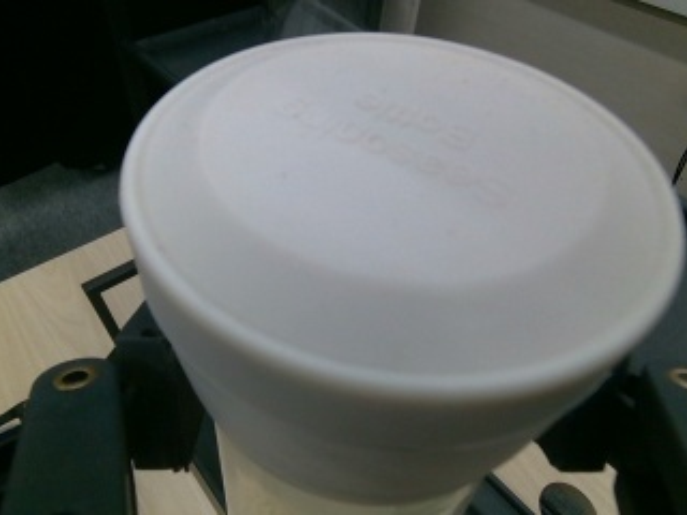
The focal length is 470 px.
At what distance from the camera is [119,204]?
153.9 cm

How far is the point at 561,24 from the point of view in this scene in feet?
6.76

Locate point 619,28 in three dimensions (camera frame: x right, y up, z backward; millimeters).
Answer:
(1088, 907, -1923)

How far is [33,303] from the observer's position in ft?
1.63

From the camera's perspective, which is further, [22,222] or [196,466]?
[22,222]

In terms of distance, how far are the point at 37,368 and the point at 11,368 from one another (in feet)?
0.09

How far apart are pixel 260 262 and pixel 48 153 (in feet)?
5.18

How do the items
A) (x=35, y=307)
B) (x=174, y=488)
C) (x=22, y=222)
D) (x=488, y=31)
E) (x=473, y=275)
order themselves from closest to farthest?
(x=473, y=275)
(x=174, y=488)
(x=35, y=307)
(x=22, y=222)
(x=488, y=31)

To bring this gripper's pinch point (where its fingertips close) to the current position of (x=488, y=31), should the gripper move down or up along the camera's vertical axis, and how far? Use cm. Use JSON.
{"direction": "up", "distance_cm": 111.0}

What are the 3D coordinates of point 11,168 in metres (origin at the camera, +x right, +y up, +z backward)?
(-0.969, 0.261, -1.286)

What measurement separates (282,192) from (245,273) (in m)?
0.01

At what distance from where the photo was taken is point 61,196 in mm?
1533

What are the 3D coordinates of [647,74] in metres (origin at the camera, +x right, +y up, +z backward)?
(1.190, 0.723, -1.919)

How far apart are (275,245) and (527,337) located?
0.03 meters

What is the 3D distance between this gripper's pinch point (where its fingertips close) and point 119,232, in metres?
0.55

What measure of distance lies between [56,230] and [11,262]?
165 millimetres

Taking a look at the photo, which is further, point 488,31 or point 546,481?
point 488,31

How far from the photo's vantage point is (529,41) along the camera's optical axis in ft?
7.20

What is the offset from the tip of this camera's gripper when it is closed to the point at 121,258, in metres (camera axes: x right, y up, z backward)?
(-0.271, 0.005, -0.437)

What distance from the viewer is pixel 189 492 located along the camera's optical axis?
38.7 centimetres

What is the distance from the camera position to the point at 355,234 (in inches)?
2.05

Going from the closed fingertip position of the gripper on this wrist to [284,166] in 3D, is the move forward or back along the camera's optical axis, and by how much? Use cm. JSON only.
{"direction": "back", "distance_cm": 5.5}

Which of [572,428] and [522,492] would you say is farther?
[522,492]

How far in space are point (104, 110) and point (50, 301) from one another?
1048 millimetres

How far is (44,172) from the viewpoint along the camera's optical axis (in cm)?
159.1

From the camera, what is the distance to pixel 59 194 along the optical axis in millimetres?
1537

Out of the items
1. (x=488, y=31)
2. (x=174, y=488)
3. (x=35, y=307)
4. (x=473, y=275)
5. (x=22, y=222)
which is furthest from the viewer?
(x=488, y=31)
